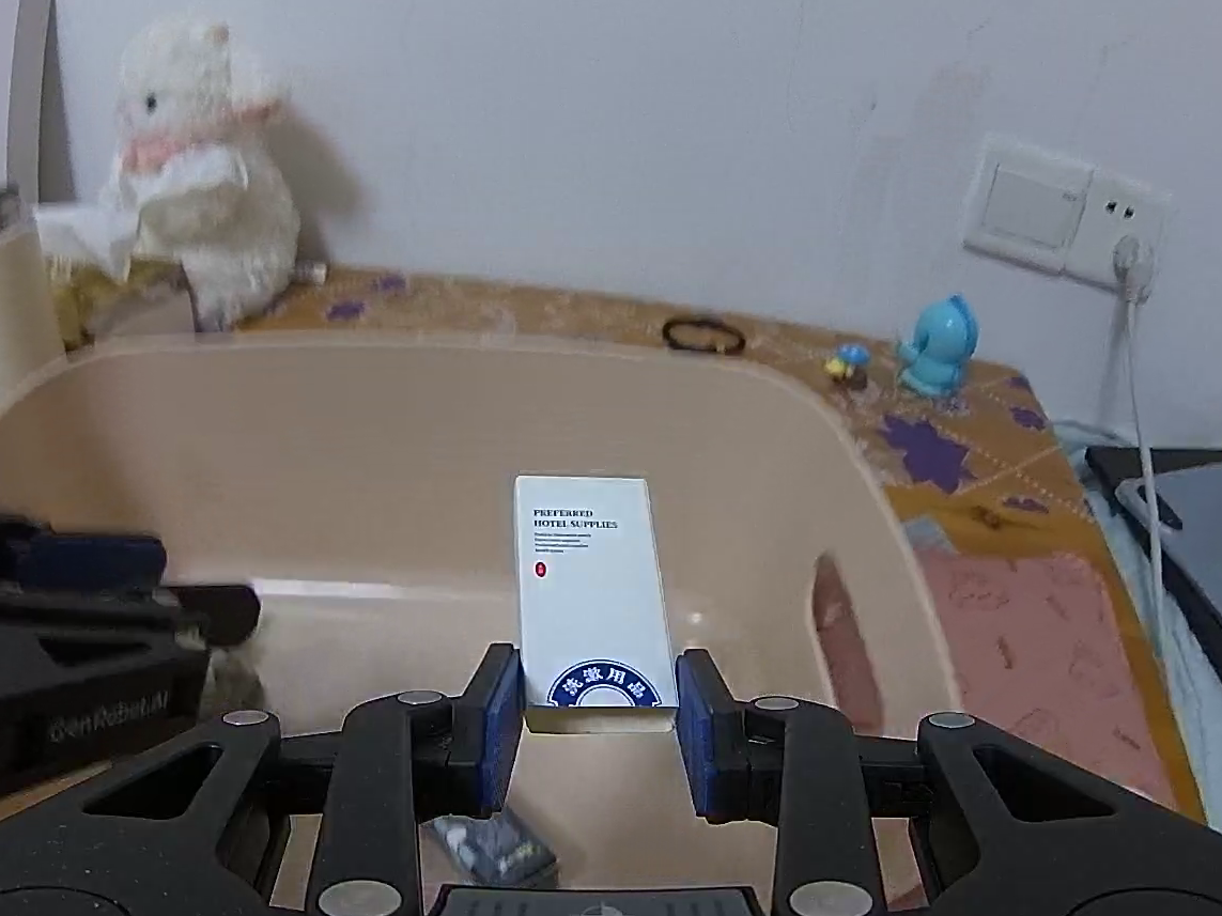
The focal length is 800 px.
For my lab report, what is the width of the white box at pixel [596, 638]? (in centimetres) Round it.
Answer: 3
